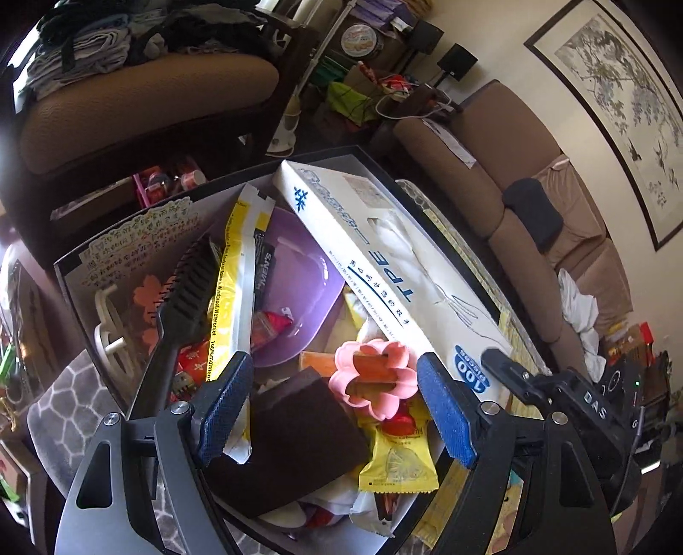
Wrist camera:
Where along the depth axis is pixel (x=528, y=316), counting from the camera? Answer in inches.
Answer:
38.4 inches
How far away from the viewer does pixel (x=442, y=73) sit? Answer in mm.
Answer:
1189 millimeters
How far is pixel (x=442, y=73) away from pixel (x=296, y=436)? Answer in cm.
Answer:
192.5 centimeters
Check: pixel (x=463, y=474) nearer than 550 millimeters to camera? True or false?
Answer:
true
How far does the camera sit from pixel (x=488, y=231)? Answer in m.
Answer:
0.953 meters
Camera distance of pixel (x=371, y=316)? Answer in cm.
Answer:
18.7 centimeters
